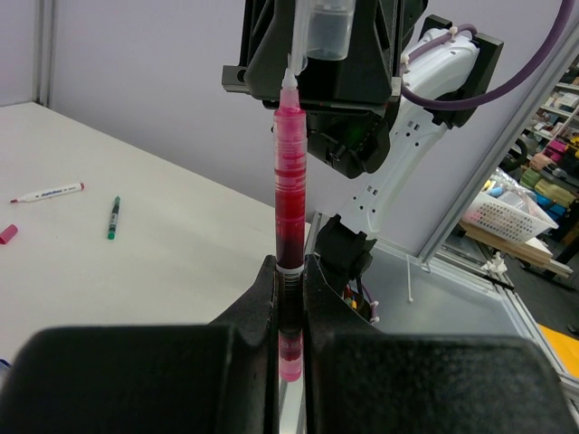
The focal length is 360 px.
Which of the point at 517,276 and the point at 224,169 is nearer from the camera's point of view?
the point at 224,169

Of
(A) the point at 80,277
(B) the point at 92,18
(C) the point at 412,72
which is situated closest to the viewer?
(C) the point at 412,72

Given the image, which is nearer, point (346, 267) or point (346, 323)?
point (346, 323)

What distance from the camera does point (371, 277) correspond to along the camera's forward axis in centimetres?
73.7

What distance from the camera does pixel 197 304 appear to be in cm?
49.9

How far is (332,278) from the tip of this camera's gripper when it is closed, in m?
0.435

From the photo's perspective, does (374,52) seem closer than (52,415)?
No

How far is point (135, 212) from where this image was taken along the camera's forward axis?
0.617 meters

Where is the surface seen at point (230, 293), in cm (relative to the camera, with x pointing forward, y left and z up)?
(54.1, 9.8, -11.5)

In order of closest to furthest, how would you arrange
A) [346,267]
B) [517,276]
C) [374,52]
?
[374,52] < [346,267] < [517,276]

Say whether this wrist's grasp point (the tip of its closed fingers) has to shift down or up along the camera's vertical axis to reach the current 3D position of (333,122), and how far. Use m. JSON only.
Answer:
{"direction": "up", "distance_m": 0.091}

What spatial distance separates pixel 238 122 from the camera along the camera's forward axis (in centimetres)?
82.7

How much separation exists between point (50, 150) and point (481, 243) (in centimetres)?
115.1

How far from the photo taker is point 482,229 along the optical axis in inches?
40.22

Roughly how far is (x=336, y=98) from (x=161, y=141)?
82.9cm

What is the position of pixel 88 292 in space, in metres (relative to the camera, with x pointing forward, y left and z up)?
(0.445, 0.261, -0.094)

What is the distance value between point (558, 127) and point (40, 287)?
5.687 meters

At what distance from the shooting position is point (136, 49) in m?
0.790

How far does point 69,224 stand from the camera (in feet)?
1.737

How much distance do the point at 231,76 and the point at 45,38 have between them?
2.960 feet

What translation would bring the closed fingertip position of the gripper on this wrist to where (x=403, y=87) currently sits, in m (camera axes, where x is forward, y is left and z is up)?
(0.176, -0.101, 0.139)

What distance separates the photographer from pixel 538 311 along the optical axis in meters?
2.809

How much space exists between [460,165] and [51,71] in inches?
38.57

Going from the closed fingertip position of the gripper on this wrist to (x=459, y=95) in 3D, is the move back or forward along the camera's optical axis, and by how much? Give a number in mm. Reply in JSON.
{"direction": "forward", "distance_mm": 280}

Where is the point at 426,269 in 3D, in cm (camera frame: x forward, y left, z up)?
(85.6, -31.8, -12.5)

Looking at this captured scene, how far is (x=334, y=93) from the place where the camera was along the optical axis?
5.34 inches

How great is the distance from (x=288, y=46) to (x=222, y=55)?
0.746 metres
